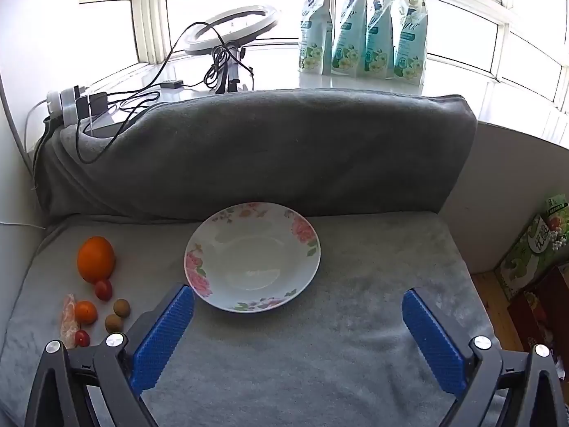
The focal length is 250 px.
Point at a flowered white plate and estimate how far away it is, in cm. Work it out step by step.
Pixel: (252, 257)
Endpoints: (184, 268), (319, 246)
Span in pixels = sqrt((319 - 184)**2 + (268 - 246)**2) = 137 px
Physical span ~ 17.7 cm
Depth = focal length * physical span / span in pixels = 250 * 17.7 / 137 = 32.3 cm
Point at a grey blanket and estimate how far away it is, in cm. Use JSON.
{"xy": [311, 151], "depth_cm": 32.2}
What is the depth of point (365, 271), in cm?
32.6
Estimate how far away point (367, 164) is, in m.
0.336
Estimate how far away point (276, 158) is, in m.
0.329
